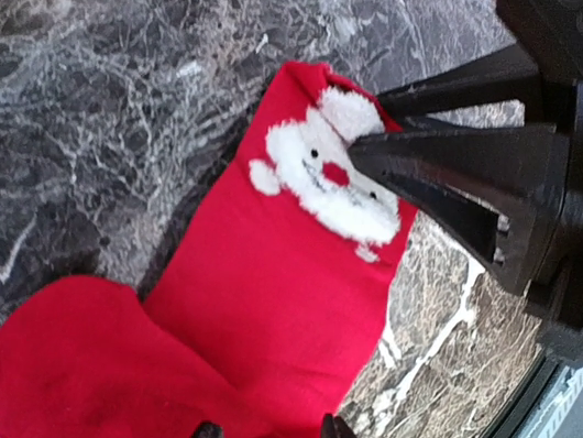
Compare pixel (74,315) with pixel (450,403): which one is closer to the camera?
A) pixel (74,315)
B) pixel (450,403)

A) pixel (74,315)

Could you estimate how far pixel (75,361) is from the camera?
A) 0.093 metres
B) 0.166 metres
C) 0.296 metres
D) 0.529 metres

A) 0.093 metres

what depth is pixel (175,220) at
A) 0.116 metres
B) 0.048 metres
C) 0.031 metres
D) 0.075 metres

A) 0.116 metres

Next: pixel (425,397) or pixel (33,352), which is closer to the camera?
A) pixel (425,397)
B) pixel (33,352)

B) pixel (33,352)

